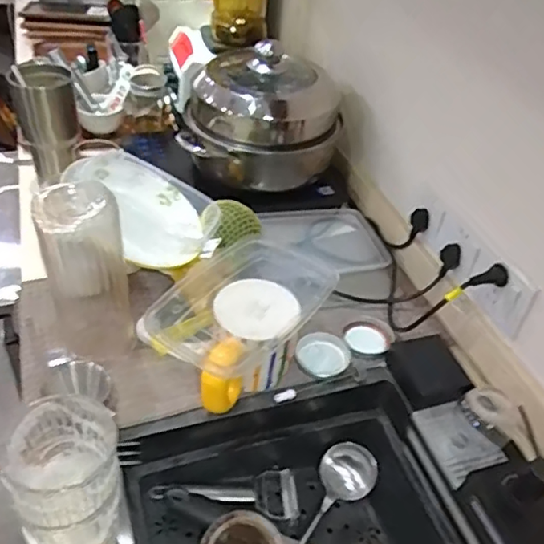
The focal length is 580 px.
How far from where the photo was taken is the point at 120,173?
761 mm

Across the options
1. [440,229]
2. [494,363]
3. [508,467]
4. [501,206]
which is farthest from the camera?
[501,206]

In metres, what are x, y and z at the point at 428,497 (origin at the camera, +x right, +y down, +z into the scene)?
(0.183, 0.265, 0.678)

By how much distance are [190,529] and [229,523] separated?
4.9 cm

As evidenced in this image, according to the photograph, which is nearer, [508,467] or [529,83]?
[508,467]

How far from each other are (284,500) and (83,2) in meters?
1.553

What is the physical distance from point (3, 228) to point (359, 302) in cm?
71.6

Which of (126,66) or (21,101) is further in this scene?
(126,66)

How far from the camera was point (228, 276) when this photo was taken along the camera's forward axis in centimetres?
71.2

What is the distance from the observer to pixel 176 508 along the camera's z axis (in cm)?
65.3

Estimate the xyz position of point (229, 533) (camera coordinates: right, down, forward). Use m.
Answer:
(-0.047, 0.285, 0.630)

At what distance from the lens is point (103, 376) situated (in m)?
0.605

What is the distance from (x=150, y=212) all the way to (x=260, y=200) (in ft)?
0.703

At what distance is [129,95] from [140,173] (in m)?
0.371

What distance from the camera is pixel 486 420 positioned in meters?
0.600

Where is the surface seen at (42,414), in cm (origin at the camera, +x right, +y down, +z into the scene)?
(-17.7, 11.0, 44.5)

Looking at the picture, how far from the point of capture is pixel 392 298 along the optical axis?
32.50 inches

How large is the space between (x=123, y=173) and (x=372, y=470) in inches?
19.78

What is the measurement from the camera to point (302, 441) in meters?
0.723

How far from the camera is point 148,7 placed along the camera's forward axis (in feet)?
3.590

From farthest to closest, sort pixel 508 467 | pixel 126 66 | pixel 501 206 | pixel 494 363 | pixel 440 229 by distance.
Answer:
pixel 126 66
pixel 501 206
pixel 440 229
pixel 494 363
pixel 508 467

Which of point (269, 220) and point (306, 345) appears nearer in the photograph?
point (306, 345)

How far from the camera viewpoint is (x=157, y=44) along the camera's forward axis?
116.5 cm
